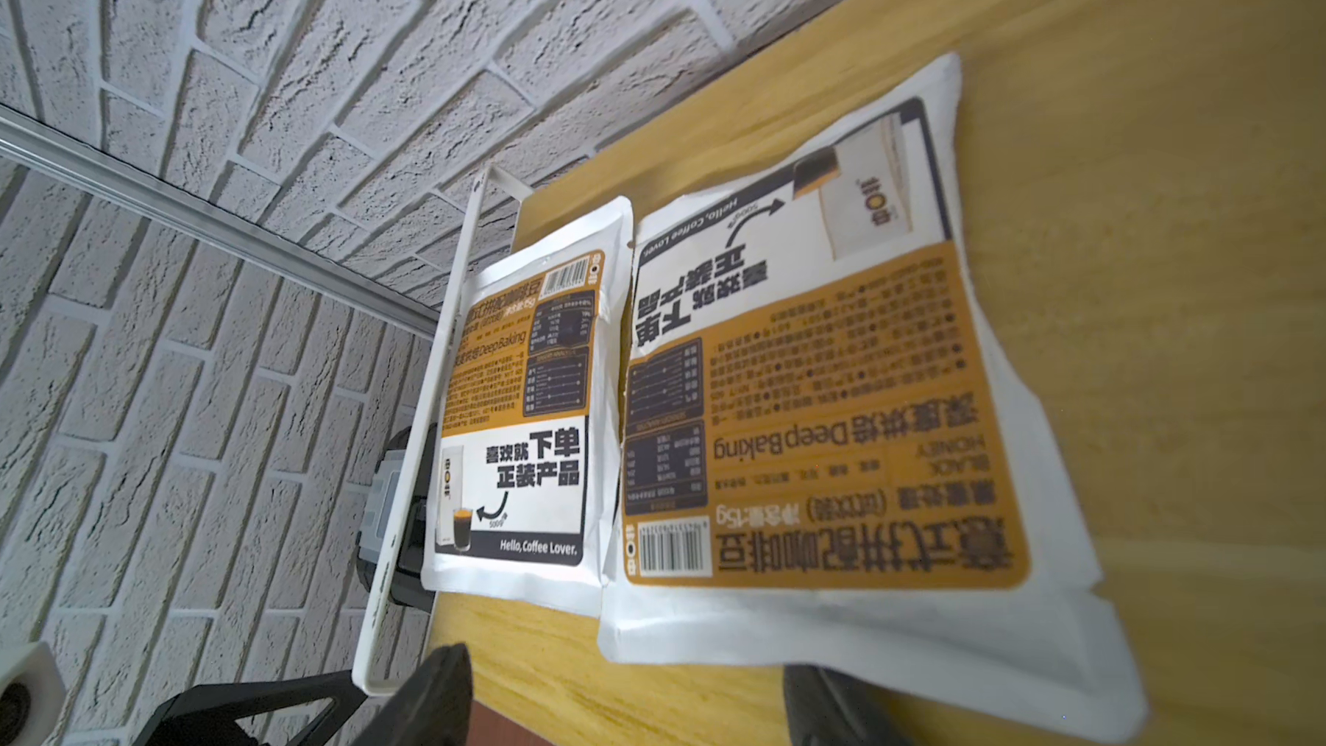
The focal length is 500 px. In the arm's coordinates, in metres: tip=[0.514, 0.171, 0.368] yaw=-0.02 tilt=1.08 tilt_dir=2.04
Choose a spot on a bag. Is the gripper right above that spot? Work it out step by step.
Bag: pixel (853, 516)
Spot straight below the gripper: (695, 671)
Error right in the picture ≈ 0.040 m
Error up in the picture ≈ 0.026 m
Picture right, in the arm's axes = (cos(yaw), sin(yaw)) = (cos(-0.02), sin(-0.02)) = (1.000, -0.020)
Picture up, in the arm's axes = (-sin(yaw), cos(yaw)) = (0.020, 1.000)
Move = error right × picture right + error up × picture up = 0.040 × (1.000, -0.020) + 0.026 × (0.020, 1.000) = (0.041, 0.025) m
Target = tip + move = (0.514, 0.171) + (0.041, 0.025) = (0.555, 0.196) m
Distance to move = √(0.041² + 0.025²) = 0.048 m
Lined up (within 0.02 m)? 0.048 ≥ 0.02, so no
